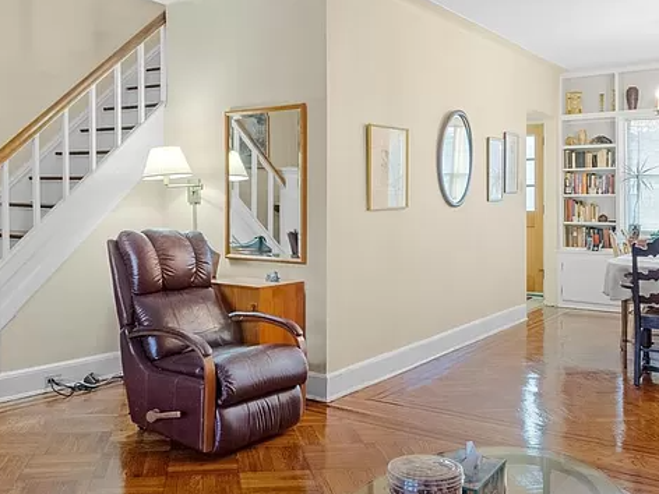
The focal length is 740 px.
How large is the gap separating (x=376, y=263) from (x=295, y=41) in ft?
5.09

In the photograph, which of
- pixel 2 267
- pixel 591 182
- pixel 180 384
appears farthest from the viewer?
pixel 591 182

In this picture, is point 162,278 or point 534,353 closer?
point 162,278

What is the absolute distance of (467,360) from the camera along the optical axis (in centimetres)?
568

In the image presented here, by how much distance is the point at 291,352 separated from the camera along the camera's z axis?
3983 millimetres

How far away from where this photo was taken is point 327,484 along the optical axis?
326 cm

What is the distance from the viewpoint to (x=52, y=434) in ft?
12.7

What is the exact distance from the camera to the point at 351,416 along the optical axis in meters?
4.29

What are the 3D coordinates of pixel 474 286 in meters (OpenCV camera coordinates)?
(1.22, 0.33, 6.42)

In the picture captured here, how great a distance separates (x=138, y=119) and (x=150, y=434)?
2532mm

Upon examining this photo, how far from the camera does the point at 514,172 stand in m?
7.12

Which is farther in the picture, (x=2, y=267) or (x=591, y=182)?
(x=591, y=182)

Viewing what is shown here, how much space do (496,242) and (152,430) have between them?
13.3 ft

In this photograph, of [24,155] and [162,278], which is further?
[24,155]

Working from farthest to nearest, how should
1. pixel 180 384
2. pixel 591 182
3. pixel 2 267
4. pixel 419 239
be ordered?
pixel 591 182
pixel 419 239
pixel 2 267
pixel 180 384

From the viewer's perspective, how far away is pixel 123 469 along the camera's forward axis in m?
3.42

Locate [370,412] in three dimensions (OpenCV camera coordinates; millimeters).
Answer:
(229, 947, 4352)

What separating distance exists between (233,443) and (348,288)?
143cm

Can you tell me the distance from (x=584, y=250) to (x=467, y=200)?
2.42 m

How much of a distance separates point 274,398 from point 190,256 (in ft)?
3.10

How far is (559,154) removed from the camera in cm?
814

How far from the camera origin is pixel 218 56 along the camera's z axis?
504cm

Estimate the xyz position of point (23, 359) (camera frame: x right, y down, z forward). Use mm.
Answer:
(-1923, 696, 4589)
